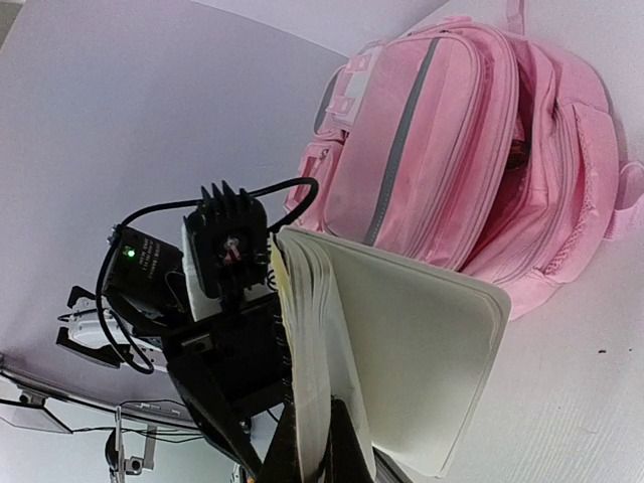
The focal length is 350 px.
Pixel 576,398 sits 19cm from the camera.
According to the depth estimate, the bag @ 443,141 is 24cm from the camera.
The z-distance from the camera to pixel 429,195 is 24cm.
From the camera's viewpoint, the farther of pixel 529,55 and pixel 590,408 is pixel 529,55.
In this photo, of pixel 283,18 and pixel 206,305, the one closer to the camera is pixel 206,305.
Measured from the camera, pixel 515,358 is 25cm away.
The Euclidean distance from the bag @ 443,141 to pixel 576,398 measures 22cm.
